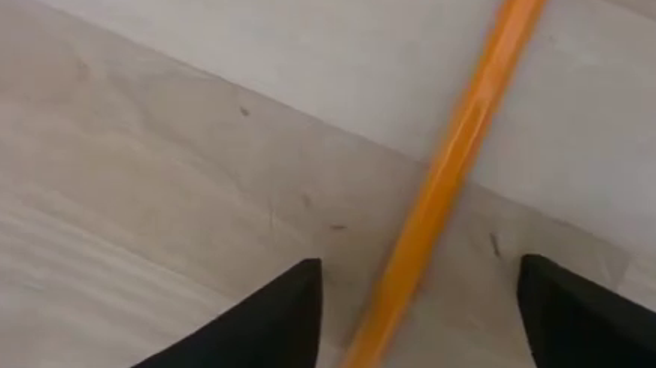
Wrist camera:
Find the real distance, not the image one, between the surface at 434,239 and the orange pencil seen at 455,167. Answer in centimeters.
1.3 cm
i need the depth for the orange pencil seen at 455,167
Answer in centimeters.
8.2 cm
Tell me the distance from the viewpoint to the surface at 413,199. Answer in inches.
3.4 in
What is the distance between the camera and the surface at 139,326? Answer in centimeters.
9.4 cm
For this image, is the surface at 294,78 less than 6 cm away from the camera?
no
